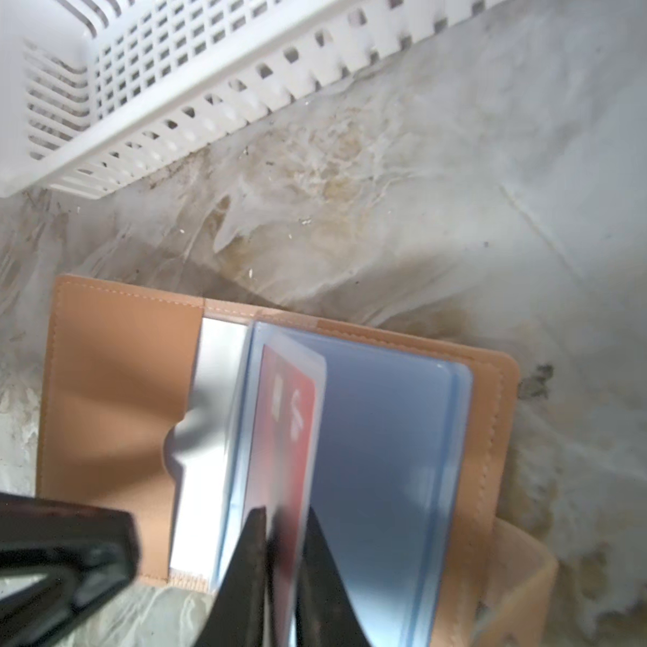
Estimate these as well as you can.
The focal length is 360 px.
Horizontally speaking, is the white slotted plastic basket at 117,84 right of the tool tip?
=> No
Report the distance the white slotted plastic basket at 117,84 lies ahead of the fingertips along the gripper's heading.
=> ~5.5 inches
